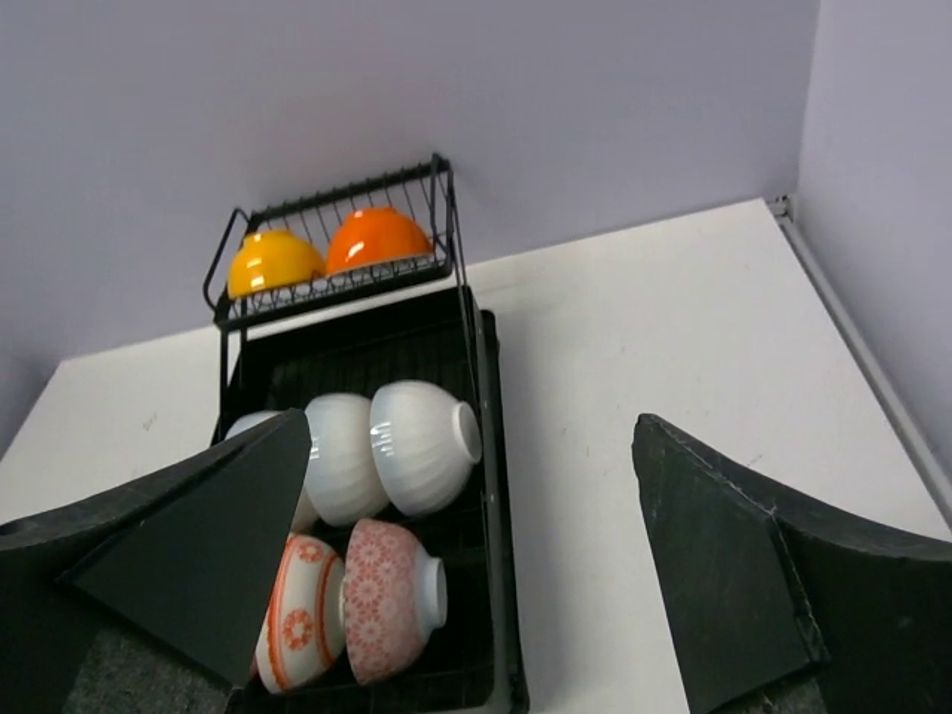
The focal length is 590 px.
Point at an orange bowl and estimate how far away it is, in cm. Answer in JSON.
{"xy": [372, 237], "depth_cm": 57.9}
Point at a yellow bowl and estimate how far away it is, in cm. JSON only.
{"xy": [272, 259], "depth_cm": 61.3}
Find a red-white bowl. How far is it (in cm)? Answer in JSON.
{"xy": [394, 586], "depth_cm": 39.8}
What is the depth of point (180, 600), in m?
0.090
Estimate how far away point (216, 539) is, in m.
0.101
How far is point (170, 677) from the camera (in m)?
0.088
